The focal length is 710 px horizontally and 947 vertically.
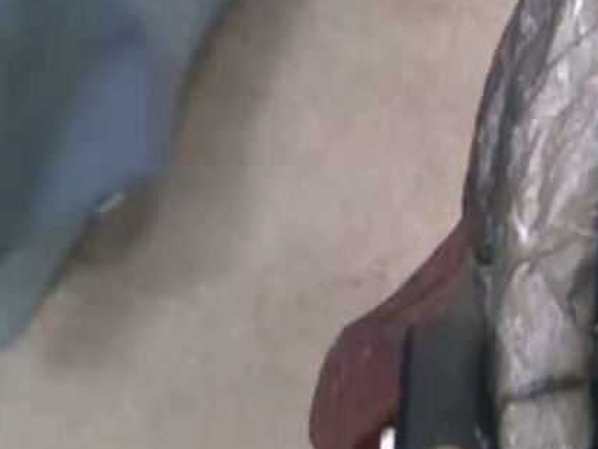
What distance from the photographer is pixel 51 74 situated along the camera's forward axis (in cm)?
37.7

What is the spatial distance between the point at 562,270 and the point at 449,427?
25mm

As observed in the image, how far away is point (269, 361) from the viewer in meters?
0.484

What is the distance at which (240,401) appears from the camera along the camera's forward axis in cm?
46.8

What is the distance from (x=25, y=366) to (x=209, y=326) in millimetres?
111

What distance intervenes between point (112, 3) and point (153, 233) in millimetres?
192

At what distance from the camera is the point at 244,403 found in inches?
18.40

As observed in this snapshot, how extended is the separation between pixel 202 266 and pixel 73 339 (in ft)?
0.291

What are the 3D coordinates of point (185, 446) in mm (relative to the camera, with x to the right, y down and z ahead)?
(-67, 102, 451)

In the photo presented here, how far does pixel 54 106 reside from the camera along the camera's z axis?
0.389 meters

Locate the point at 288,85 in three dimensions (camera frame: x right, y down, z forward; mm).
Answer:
(-7, -87, 622)

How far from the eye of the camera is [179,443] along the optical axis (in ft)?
1.481

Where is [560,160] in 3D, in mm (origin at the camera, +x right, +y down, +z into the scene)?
(41, -8, 107)

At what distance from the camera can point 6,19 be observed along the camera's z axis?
1.144ft

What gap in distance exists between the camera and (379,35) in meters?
0.662

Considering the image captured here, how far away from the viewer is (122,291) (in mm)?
510

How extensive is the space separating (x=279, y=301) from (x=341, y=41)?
22.6 cm

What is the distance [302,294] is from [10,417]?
18.6 cm
